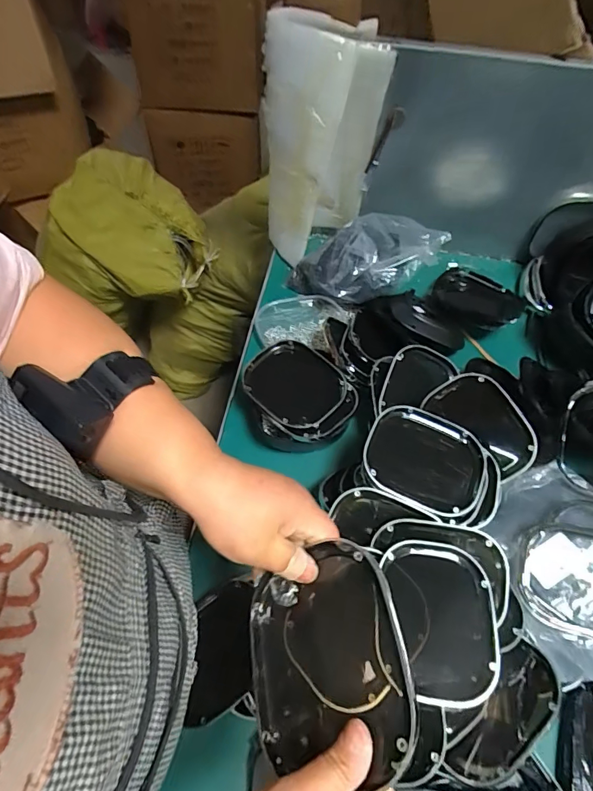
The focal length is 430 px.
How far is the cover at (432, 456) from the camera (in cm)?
52.8
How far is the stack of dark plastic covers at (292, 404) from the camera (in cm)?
62.4
